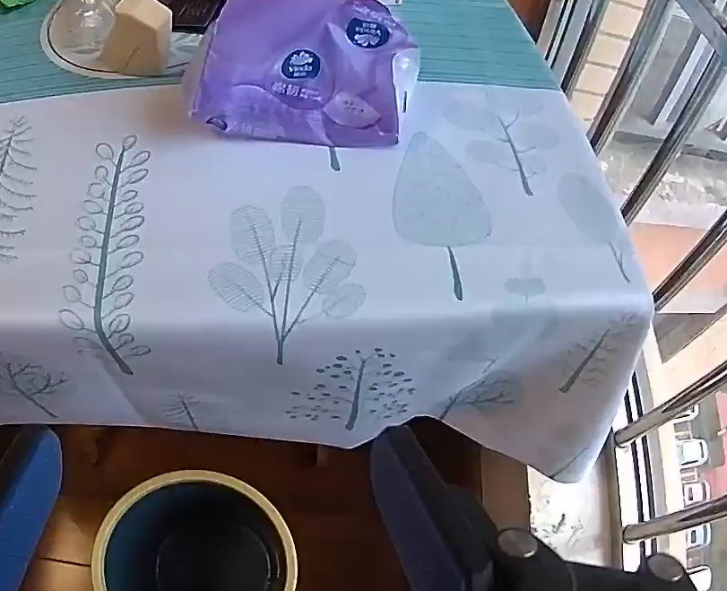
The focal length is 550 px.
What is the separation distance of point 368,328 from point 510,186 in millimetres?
132

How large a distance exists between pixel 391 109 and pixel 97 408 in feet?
0.89

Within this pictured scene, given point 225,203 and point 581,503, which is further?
point 581,503

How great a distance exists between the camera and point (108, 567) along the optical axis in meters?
0.57

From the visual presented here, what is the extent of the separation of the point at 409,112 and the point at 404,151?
36 mm

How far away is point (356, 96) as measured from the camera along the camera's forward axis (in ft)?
1.06

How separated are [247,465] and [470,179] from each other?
698mm

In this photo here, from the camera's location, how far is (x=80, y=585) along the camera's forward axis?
0.73m

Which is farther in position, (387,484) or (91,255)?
(91,255)

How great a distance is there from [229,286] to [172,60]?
0.650 feet

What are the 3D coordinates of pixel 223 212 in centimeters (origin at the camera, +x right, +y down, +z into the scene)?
(-7.7, -4.6, 30.0)

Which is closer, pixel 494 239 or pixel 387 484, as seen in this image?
pixel 387 484

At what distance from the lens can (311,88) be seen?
0.32m

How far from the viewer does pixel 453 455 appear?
3.123ft

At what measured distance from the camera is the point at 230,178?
0.31m

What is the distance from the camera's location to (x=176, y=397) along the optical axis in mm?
328

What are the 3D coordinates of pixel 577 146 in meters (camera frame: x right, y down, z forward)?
(0.155, -0.099, 0.362)

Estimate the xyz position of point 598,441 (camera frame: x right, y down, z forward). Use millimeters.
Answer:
(195, 114, 411)

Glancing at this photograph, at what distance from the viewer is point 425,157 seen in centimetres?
33.7

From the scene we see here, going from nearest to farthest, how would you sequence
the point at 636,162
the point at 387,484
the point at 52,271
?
the point at 387,484, the point at 52,271, the point at 636,162

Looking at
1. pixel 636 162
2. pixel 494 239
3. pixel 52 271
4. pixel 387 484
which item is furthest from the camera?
pixel 636 162

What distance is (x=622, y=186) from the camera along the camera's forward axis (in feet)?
4.02

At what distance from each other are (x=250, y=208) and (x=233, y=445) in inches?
26.73
